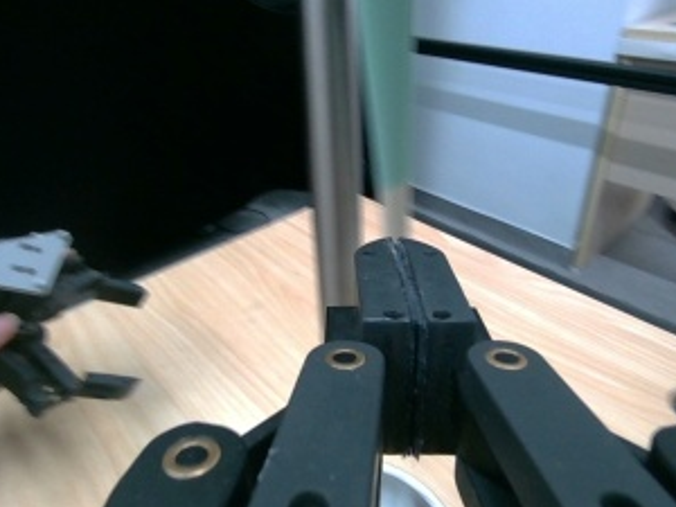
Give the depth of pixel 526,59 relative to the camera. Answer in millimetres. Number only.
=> 1067
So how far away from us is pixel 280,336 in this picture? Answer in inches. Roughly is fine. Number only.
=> 21
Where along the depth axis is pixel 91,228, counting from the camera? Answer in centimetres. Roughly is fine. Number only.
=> 130
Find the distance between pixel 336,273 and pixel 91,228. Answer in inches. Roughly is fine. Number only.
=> 51
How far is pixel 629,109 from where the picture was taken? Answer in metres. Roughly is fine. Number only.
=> 1.27
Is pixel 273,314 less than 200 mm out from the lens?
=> No
